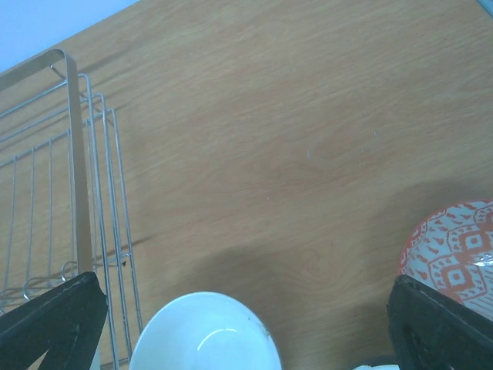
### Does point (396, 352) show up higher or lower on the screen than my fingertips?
Lower.

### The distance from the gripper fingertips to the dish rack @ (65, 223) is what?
~0.355 metres.

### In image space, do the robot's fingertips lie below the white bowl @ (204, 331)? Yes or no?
No.

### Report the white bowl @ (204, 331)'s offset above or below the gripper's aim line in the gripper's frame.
0.163 metres down.

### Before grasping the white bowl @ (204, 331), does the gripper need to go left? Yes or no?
Yes.

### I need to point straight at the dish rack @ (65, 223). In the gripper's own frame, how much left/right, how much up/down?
0.224 metres left and 0.135 metres down.

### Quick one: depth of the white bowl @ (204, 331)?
~0.268 metres.

